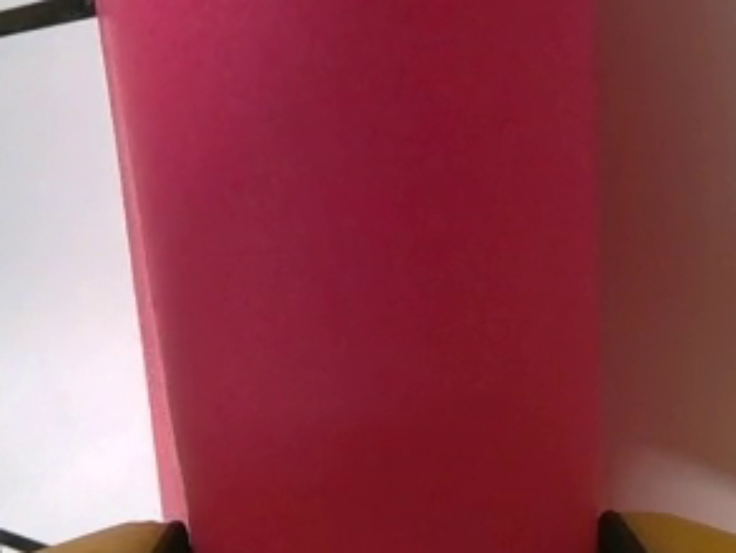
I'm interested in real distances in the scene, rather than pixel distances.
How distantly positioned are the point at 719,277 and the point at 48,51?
0.346ft

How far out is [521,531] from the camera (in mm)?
83

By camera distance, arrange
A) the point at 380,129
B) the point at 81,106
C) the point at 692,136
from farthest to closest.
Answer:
the point at 81,106 → the point at 692,136 → the point at 380,129

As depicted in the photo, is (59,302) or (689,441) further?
(59,302)

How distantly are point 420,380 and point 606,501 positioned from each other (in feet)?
0.156

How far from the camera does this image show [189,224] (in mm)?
78

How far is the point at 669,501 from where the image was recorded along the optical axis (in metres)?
0.110

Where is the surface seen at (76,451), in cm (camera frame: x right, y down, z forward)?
(-5.2, 3.1, 18.1)

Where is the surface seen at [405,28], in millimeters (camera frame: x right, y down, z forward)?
(3, -18, 70)

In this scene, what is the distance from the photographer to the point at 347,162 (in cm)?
7.3

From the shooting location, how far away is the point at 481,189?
7.4cm

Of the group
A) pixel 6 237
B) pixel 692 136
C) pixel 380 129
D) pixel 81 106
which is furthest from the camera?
pixel 6 237

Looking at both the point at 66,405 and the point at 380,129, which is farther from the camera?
the point at 66,405

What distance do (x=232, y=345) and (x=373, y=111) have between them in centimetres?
2.2

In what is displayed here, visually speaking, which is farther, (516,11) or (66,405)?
(66,405)

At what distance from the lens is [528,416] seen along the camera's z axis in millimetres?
81

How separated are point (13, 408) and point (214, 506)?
0.381ft

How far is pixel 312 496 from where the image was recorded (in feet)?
0.269

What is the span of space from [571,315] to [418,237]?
1.6cm

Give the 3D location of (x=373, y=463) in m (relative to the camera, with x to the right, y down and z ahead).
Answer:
(0.000, 0.015, 0.080)

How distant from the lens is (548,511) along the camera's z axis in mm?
85

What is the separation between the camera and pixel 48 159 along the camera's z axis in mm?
160
